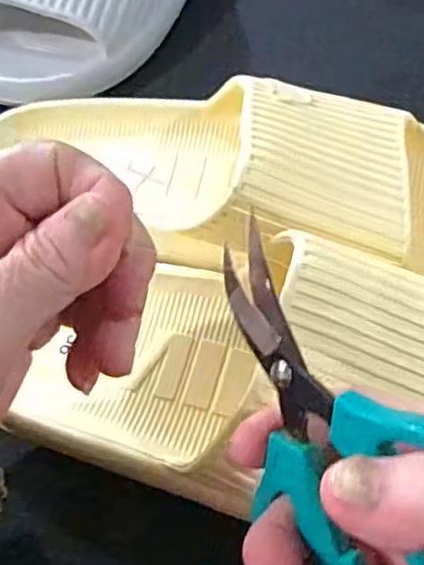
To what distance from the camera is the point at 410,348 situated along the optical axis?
0.246 metres

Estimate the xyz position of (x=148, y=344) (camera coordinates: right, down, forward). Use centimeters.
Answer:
(-2.6, 2.7, 29.8)

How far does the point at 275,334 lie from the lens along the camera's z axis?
0.207 m

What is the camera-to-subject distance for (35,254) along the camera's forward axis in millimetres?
196

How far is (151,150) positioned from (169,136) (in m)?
0.012

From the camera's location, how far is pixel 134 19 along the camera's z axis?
39.8 centimetres

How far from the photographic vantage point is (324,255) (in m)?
0.246

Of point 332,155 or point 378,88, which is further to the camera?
point 378,88

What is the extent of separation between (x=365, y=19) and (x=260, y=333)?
0.290 meters

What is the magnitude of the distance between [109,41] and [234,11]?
86mm

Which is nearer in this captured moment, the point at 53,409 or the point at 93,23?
the point at 53,409

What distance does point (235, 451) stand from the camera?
0.215m

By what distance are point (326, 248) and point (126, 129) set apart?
160 mm

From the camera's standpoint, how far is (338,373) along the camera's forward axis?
9.26 inches

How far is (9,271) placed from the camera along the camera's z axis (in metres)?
0.193

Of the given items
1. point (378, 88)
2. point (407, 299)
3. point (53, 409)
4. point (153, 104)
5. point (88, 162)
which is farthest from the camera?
point (378, 88)

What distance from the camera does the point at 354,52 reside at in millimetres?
421

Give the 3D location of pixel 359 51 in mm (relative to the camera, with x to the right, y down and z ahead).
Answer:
(91, -141, 420)

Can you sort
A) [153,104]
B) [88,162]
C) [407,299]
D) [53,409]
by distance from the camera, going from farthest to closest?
[153,104], [53,409], [407,299], [88,162]

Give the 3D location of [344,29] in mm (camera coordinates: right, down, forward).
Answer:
(83, -156, 426)

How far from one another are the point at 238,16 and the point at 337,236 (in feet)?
0.688

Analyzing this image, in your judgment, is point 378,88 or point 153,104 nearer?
point 153,104

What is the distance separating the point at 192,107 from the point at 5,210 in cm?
17.6
